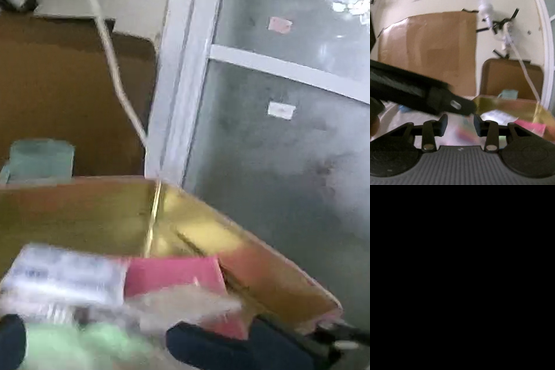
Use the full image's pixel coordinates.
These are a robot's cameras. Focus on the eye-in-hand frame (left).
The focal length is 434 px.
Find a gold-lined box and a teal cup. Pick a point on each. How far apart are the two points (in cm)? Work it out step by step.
Gold-lined box: at (45, 223), depth ≈ 48.9 cm
Teal cup: at (41, 162), depth ≈ 49.2 cm
Difference in the image plane ≈ 7.1 cm
Depth difference = 49.2 − 48.9 = 0.3 cm
Straight-line distance = √(difference in the image plane² + depth difference²) = √(7.1² + 0.3²) = 7.1 cm
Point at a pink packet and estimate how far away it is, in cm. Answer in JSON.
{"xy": [178, 280], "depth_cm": 43.3}
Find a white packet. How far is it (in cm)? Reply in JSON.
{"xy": [68, 280], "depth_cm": 34.9}
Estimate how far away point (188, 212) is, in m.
0.51
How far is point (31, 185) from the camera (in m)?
0.46
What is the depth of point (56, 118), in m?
0.53
